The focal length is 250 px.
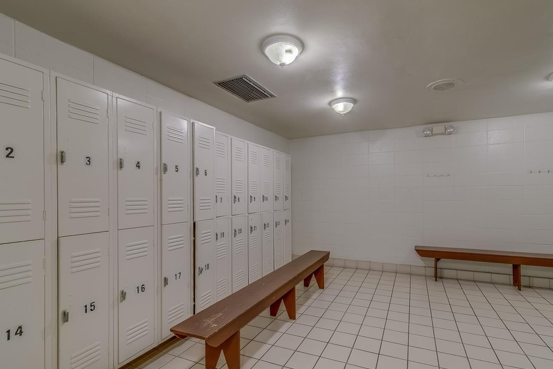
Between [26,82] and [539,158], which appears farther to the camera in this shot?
[539,158]

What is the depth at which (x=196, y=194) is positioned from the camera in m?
3.23

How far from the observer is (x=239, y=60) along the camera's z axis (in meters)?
2.65

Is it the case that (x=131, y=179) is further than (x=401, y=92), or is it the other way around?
(x=401, y=92)

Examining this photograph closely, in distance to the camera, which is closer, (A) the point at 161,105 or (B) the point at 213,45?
(B) the point at 213,45

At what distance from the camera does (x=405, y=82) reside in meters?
2.99

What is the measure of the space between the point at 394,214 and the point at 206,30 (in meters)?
4.70

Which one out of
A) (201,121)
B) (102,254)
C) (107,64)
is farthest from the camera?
(201,121)

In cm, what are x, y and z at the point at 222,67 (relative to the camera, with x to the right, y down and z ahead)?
(-57, -128, 281)

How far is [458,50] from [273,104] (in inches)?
97.2

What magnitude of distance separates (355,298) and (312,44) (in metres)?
3.60

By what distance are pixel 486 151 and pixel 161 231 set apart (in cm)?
556

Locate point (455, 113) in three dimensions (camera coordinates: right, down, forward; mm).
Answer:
(3203, -1260, 4100)

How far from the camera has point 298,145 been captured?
6.27 m

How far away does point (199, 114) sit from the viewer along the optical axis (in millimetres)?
3867

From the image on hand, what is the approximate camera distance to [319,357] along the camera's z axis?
2402 mm

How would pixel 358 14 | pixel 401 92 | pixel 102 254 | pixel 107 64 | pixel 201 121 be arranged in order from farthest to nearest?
pixel 201 121
pixel 401 92
pixel 107 64
pixel 102 254
pixel 358 14

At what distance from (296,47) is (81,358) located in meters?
3.14

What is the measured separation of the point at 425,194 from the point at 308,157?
274 centimetres

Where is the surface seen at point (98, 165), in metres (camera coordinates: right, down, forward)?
(-1.49, -0.16, 2.27)

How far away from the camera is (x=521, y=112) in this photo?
3941mm

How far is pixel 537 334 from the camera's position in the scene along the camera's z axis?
2.48m

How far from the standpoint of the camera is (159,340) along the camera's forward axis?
2.69 m
